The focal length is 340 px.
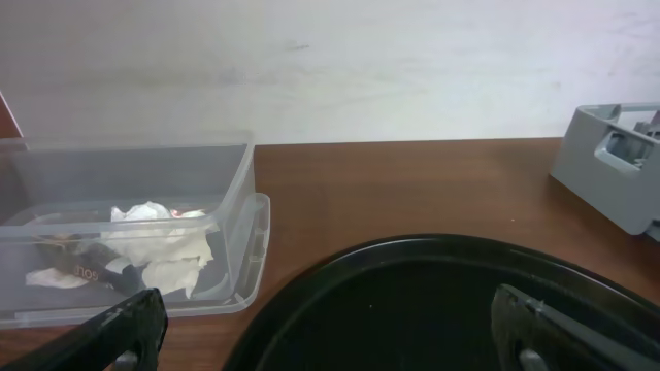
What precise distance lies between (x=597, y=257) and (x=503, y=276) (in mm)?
119

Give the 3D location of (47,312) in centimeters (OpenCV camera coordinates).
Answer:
(-25.2, 11.2, 29.5)

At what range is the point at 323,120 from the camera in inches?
23.76

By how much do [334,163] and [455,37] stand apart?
0.282m

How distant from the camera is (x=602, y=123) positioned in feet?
1.366

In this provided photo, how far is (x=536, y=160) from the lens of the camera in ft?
1.809

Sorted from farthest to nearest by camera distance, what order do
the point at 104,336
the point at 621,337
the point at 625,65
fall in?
the point at 625,65 > the point at 621,337 > the point at 104,336

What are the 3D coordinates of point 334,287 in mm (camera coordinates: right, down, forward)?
(3, 95, 318)

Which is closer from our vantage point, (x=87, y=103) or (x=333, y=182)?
(x=333, y=182)

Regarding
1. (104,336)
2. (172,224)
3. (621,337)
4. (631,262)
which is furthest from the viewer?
(631,262)

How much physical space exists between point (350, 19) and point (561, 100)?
40.5cm

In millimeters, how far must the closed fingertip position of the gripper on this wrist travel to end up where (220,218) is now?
177

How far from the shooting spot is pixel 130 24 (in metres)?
0.521

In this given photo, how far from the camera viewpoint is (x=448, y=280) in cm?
32.0

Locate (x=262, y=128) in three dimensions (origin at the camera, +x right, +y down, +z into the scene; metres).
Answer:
(-0.125, -0.106, 0.609)

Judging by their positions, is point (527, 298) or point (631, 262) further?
point (631, 262)

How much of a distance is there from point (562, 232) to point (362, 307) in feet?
0.869

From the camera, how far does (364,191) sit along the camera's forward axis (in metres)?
0.478

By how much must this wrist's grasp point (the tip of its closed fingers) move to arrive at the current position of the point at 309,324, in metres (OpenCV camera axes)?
(-0.017, 0.083, 0.189)

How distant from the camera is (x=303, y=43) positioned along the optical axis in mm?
540

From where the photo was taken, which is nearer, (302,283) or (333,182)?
(302,283)

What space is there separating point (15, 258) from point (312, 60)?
1.478ft

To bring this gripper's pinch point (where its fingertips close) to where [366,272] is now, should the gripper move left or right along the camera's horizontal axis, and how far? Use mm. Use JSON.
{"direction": "right", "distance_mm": 36}

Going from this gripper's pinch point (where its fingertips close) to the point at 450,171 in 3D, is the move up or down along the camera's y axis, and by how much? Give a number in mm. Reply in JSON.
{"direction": "up", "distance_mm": 57}

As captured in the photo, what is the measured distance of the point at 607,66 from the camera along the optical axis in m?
0.567

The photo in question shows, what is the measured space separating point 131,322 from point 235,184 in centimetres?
20.8

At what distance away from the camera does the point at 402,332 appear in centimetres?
27.6
